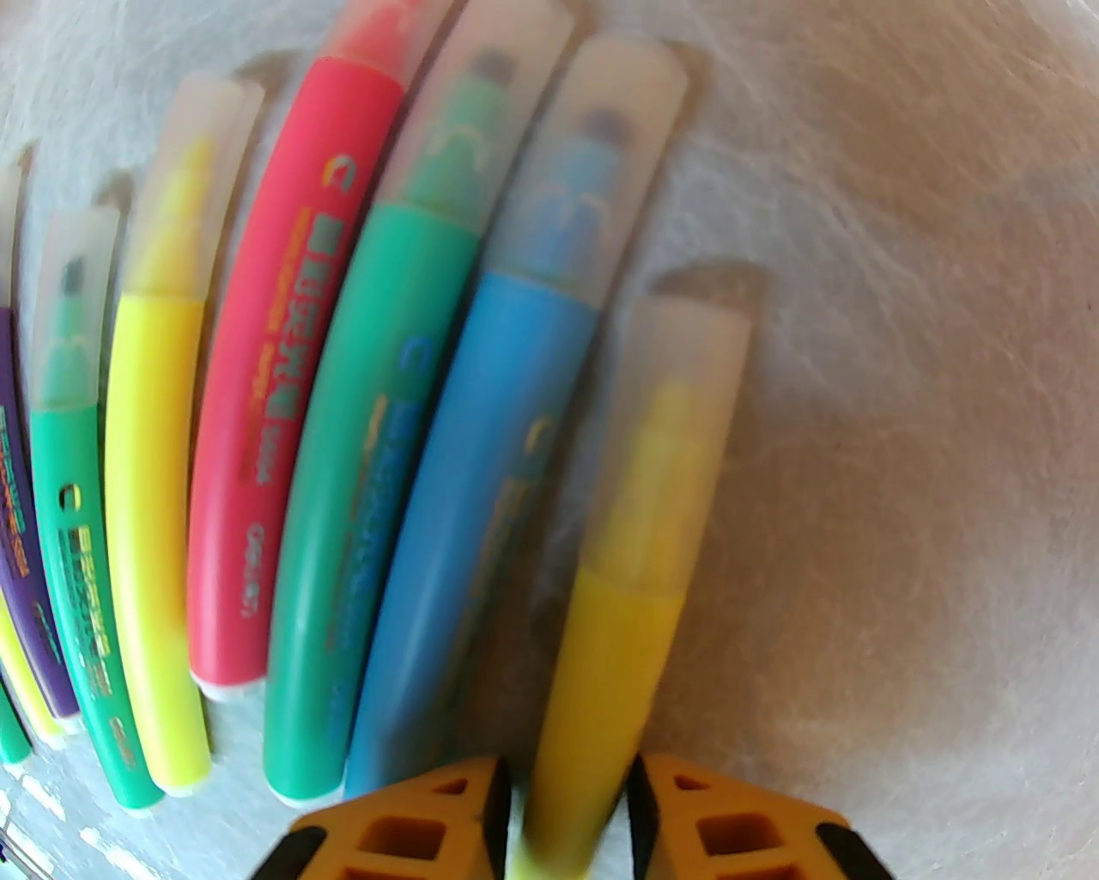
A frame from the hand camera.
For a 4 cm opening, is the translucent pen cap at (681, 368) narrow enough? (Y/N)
Y
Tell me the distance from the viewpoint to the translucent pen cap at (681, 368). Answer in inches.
The camera is 2.8 in from the translucent pen cap at (681, 368).
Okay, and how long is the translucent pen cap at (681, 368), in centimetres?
It's about 3.8 cm long.
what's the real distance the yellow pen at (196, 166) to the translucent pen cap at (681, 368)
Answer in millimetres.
approx 85 mm
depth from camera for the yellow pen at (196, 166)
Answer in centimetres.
About 7.1 cm from the camera.
